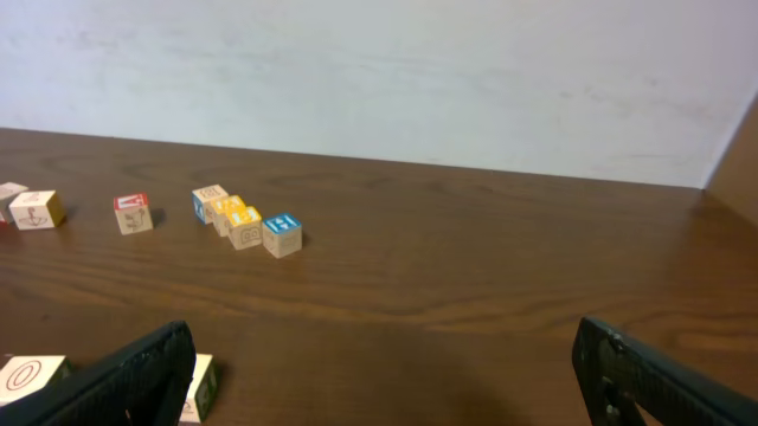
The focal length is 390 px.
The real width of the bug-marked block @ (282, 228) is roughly 4.0 cm.
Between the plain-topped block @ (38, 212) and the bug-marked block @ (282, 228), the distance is 24.6 cm.
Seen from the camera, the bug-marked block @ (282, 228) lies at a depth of 37.7 cm.
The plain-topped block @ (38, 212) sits 38.0 cm from the camera.
